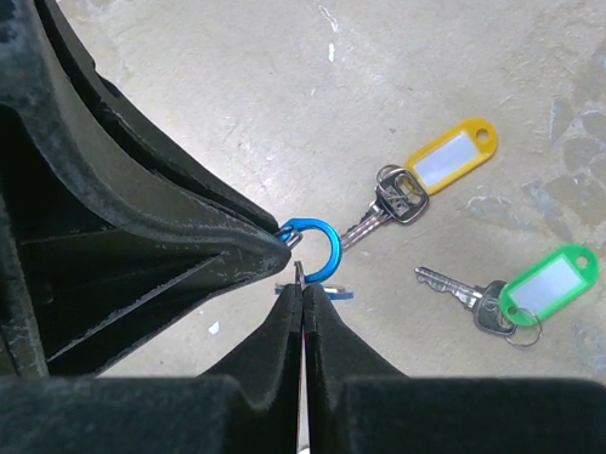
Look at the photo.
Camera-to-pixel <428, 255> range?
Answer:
23.2 cm.
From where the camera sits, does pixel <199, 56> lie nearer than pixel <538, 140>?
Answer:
Nope.
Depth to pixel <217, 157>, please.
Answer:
25.8 cm.
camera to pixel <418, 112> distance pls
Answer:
24.0 cm.
